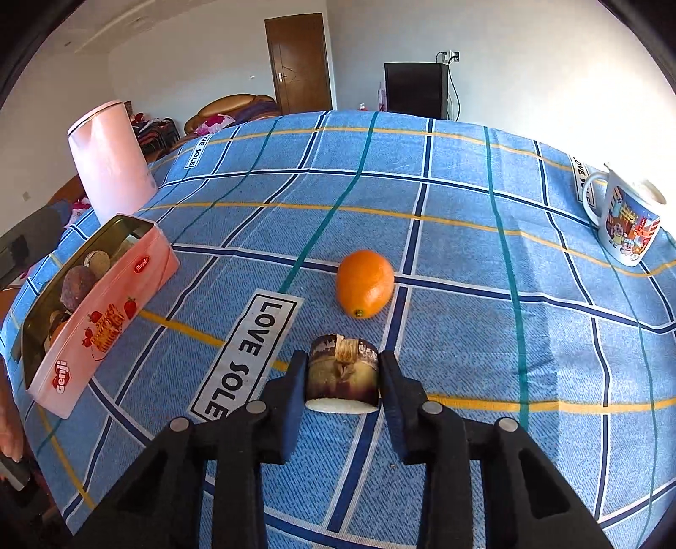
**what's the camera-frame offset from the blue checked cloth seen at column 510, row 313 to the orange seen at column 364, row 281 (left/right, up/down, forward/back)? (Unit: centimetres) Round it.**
left: 9, up: 2, forward: 0

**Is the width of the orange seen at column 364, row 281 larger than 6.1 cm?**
No.

